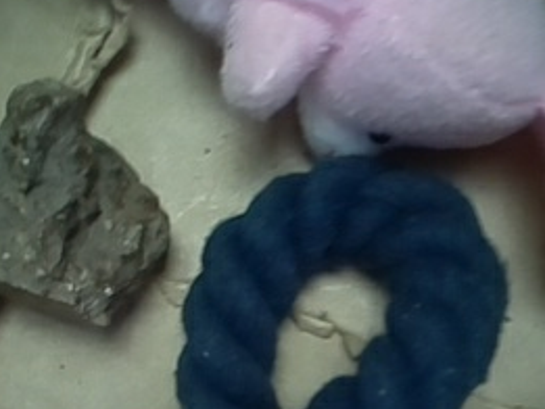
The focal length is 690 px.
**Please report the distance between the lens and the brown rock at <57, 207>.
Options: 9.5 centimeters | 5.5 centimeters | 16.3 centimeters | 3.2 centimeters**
9.5 centimeters

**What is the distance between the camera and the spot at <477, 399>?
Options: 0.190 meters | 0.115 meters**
0.115 meters

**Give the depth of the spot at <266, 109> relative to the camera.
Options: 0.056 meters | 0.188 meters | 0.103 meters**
0.103 meters

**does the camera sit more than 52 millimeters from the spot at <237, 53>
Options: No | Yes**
Yes

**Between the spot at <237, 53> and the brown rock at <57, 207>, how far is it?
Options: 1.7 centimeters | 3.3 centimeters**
3.3 centimeters

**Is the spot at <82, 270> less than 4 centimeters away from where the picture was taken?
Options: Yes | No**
No

